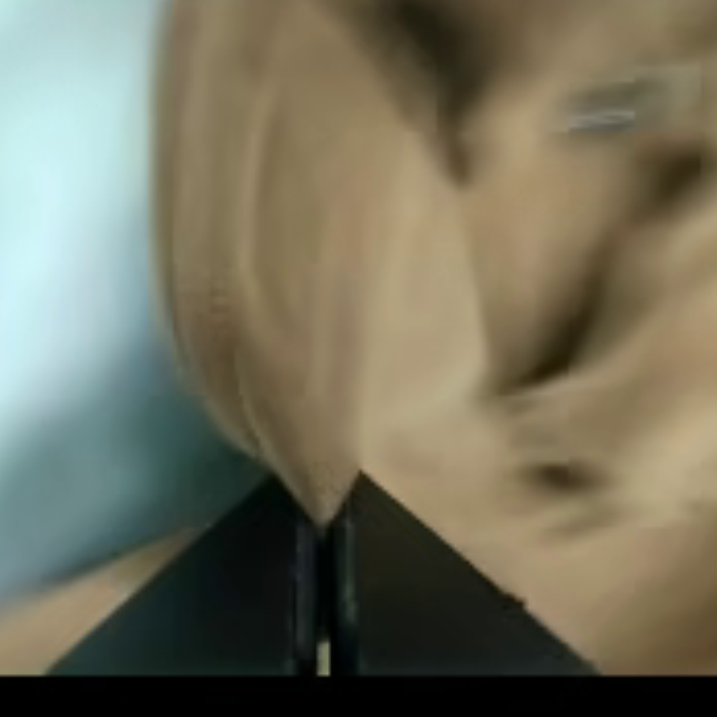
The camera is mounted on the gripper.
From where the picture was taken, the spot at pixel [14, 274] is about 8.0 in away.
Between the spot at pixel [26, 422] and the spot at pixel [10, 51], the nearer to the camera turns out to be the spot at pixel [10, 51].
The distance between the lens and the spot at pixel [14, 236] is 7.8 in.
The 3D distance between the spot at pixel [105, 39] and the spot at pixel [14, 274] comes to 2.0 in.
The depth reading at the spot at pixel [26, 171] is 7.6 in.
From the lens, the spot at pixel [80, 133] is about 7.8 in away.
